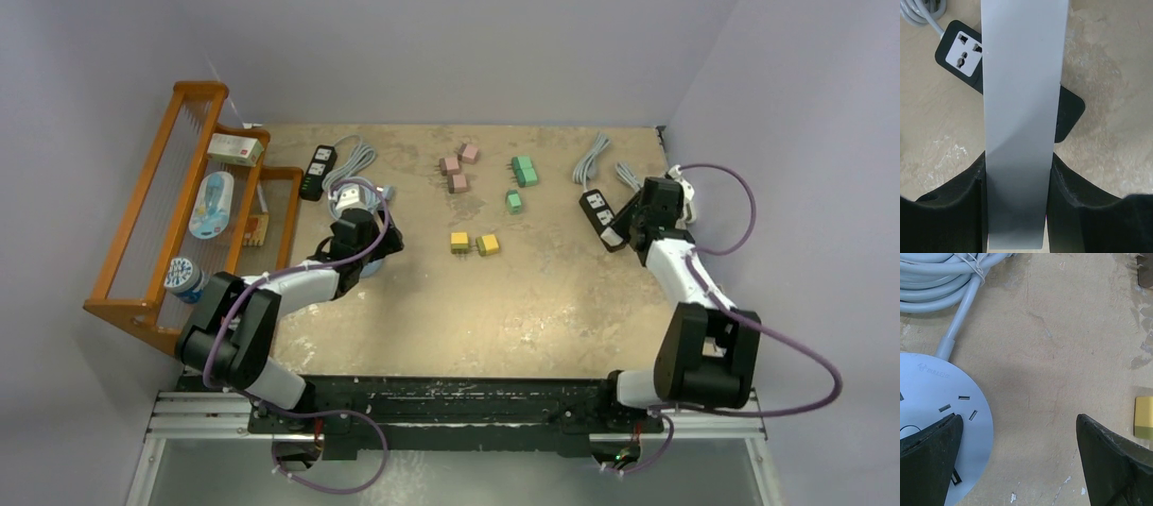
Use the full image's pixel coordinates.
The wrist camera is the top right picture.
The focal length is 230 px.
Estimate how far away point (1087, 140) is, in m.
0.235
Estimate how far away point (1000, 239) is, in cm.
12.2
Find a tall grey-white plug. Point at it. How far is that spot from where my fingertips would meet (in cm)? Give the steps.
Where the fingertips would meet: pixel (1018, 153), depth ≈ 15.0 cm
Tall grey-white plug: pixel (1023, 95), depth ≈ 9.0 cm
Ahead = object depth - fingertip depth = 9.0 - 15.0 = -6.0 cm
Right of the fingertips ≈ 0.3 cm
Down from the fingertips ≈ -2.9 cm
Total distance = √(ahead² + right² + down²) = √((-6.0)² + 0.3² + (-2.9)²) = 6.7 cm
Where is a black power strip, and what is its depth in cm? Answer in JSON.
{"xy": [961, 48], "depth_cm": 22.8}
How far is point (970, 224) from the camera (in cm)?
7.8
